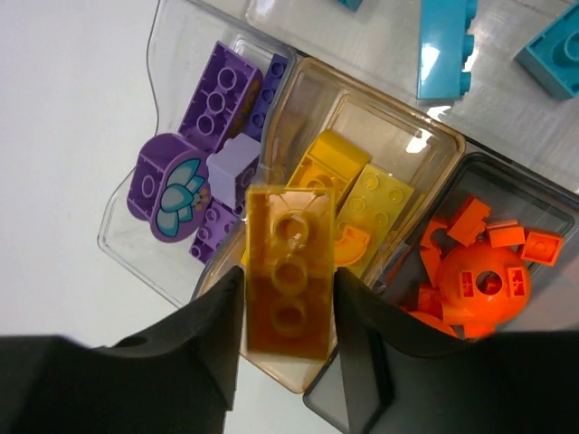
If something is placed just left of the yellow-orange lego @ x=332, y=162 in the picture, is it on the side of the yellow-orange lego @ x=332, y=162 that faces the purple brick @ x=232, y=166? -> yes
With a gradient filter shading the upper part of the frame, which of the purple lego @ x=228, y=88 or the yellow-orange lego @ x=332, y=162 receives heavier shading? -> the purple lego
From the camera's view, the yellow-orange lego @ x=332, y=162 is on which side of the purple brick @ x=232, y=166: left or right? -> right
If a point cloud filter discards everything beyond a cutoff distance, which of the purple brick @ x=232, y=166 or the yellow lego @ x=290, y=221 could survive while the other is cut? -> the yellow lego
